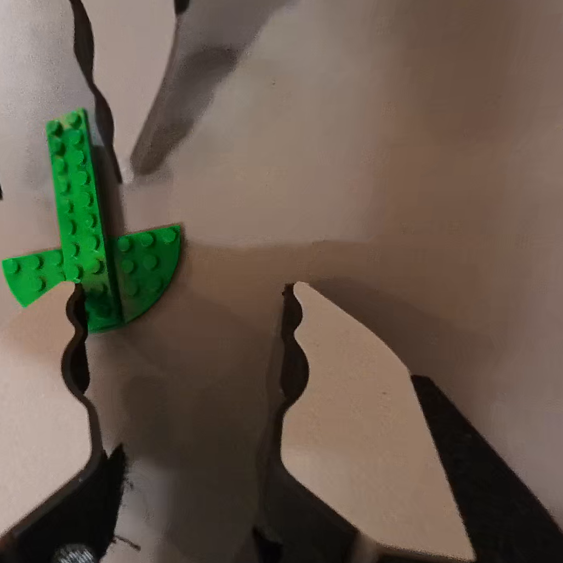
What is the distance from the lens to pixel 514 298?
0.547ft

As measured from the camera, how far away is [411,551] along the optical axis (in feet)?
0.208

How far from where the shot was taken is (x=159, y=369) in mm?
141

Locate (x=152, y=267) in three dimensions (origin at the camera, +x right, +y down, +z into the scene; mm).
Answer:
(-46, -4, 145)

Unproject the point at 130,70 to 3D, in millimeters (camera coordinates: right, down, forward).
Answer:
(-41, -54, 113)

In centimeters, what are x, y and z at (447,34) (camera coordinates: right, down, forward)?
(5.7, -9.1, 19.3)

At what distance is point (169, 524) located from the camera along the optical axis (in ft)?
0.419

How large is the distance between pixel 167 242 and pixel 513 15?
15.7cm

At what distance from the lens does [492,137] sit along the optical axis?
0.183 metres

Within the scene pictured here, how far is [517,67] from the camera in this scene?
19.3cm

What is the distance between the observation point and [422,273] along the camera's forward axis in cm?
16.4

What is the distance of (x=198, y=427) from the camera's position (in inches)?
5.41

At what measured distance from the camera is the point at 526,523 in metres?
0.071
